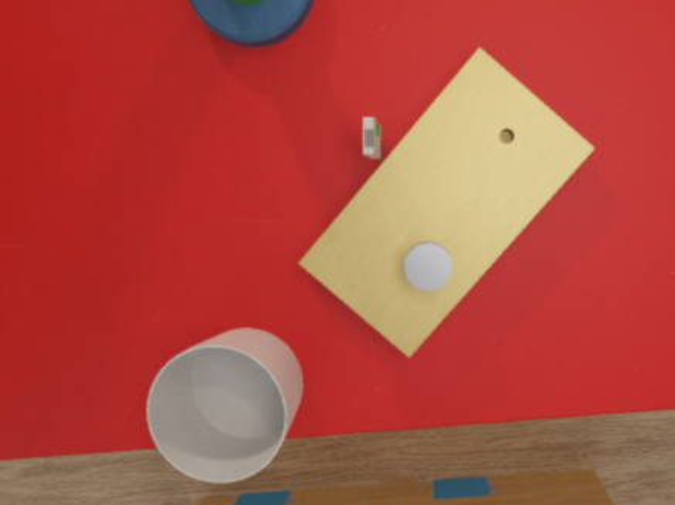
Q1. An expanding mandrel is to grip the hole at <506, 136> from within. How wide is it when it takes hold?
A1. Around 1.1 centimeters

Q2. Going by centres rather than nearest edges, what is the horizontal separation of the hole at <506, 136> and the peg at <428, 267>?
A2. Around 10.3 centimeters

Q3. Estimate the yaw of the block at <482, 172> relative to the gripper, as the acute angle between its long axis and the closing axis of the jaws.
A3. Around 51 deg

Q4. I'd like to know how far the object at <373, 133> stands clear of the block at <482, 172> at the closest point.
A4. Around 0.5 centimeters

